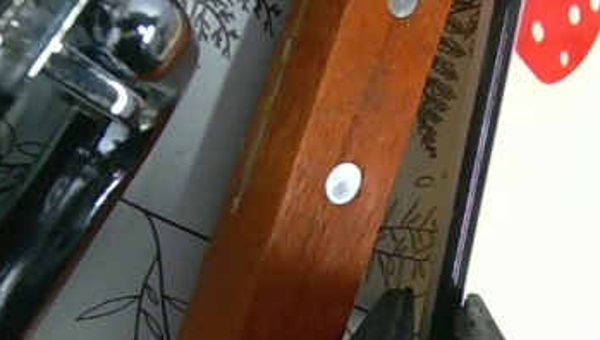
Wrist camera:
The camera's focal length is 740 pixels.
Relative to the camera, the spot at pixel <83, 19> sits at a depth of 0.070 m.
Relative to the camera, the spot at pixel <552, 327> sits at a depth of 0.188 m.
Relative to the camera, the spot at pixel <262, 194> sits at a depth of 0.112 m.
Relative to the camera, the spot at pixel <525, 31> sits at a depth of 0.148 m.
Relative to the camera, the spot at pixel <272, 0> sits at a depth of 0.117 m.
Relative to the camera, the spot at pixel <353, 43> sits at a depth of 0.110 m.
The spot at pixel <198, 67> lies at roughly 0.113 m from the camera.
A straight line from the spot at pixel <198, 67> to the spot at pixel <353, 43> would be 0.023 m long.
